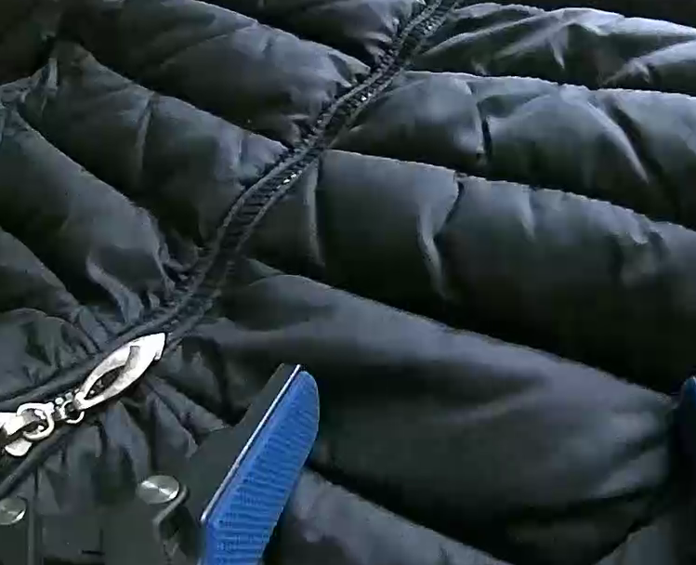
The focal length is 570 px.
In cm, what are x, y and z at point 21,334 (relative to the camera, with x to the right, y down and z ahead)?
(-10.0, 1.8, 15.2)

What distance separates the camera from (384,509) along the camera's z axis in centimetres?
11.8

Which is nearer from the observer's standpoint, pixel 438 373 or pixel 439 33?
pixel 438 373

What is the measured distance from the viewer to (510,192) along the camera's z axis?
14.3 cm

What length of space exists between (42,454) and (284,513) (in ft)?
0.221

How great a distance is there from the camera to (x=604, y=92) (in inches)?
5.92

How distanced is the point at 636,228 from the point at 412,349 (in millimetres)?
62

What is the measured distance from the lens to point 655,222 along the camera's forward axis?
126 mm

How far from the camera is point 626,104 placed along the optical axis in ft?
0.471

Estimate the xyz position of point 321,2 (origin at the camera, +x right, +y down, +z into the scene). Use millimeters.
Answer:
(-15, -114, 217)

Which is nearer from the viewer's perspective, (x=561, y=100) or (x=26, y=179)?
(x=561, y=100)

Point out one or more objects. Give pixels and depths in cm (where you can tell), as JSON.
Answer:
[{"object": "sleeve", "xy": [0, 5]}, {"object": "black quilted puffer jacket", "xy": [586, 135], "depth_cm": 14.3}]

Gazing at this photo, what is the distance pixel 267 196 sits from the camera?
0.562ft

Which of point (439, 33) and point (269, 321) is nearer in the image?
point (269, 321)

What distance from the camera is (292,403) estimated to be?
0.372 ft

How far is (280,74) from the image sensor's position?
19.8 centimetres

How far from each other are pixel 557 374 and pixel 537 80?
0.322 ft

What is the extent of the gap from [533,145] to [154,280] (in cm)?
11.6
